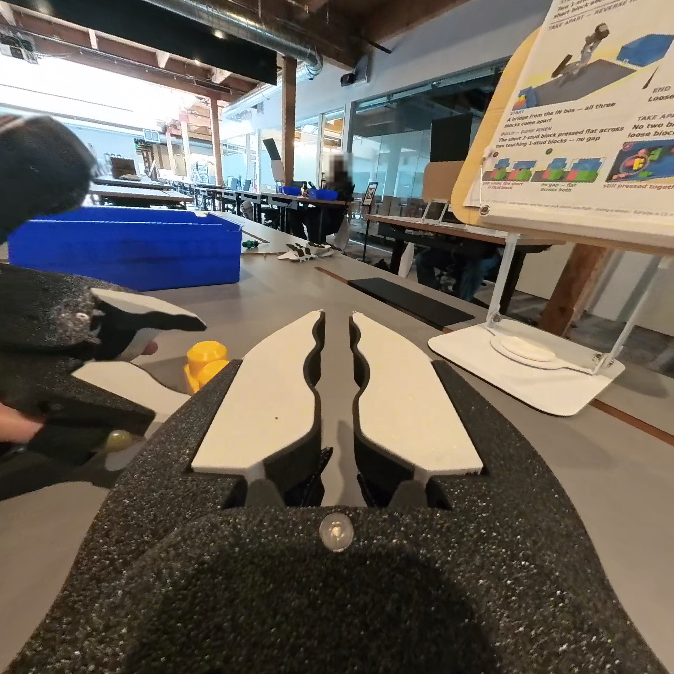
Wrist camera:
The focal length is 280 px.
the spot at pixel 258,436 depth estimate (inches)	2.7
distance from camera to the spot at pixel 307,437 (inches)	2.7
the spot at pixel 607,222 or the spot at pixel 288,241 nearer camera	spot at pixel 607,222
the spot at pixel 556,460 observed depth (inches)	8.6
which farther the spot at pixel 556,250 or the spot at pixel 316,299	spot at pixel 556,250
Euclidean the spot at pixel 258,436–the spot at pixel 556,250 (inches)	157.7
